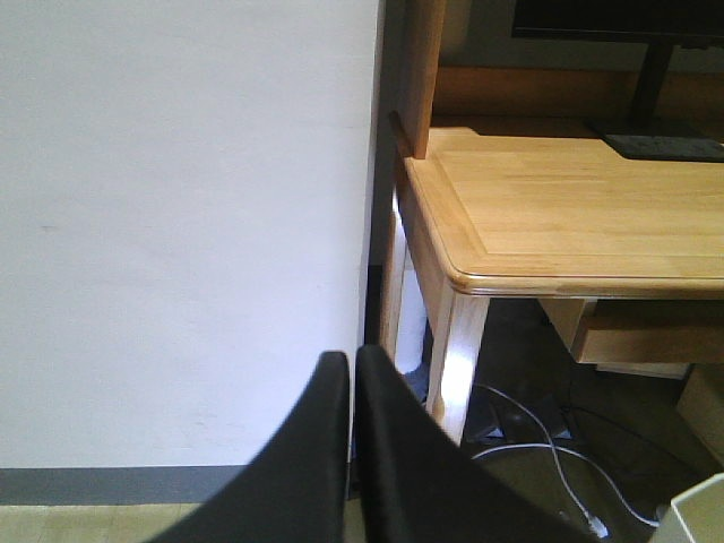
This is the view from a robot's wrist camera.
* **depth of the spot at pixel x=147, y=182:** 77.5 cm.
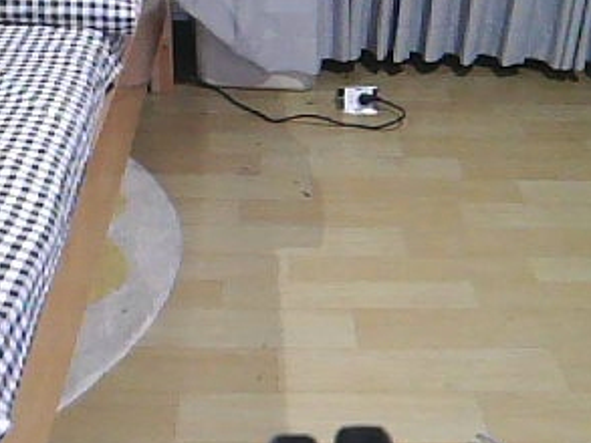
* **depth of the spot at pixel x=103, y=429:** 153.9 cm.
